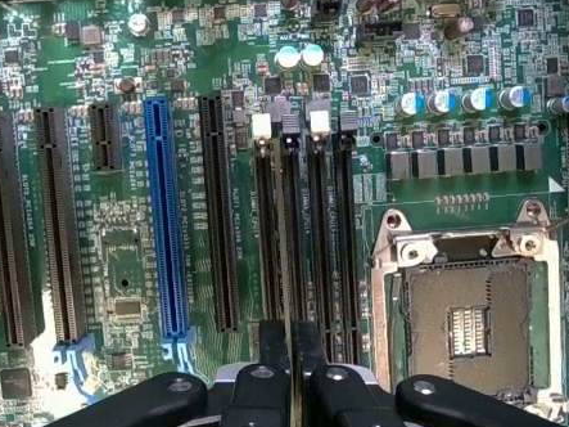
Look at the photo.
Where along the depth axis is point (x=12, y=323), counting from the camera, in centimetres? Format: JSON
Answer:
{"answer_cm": 18.7}
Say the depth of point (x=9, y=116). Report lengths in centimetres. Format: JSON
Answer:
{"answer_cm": 18.6}
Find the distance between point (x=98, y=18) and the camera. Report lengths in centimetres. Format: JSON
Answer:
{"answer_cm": 18.7}
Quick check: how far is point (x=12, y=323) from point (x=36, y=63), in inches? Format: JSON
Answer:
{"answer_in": 4.0}
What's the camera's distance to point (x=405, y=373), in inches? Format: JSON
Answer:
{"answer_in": 8.3}
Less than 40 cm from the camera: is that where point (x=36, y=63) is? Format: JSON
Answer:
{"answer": true}
